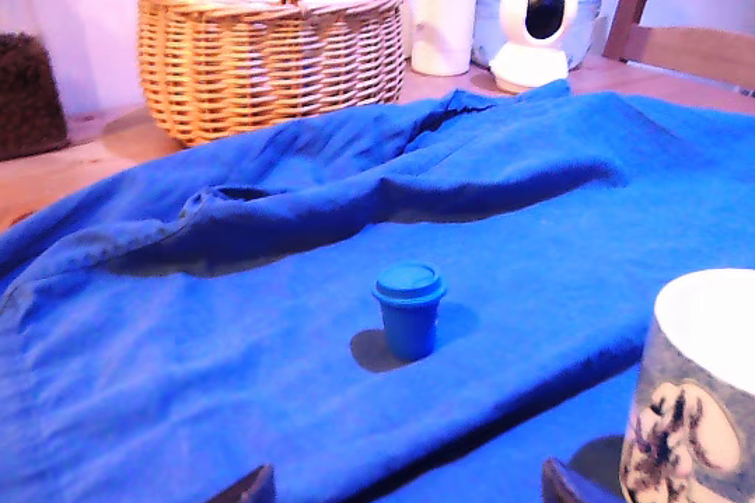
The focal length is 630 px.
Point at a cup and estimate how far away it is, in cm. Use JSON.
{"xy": [409, 290], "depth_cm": 29.4}
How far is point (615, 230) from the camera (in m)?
0.428
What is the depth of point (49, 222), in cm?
36.3
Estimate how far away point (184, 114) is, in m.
0.499
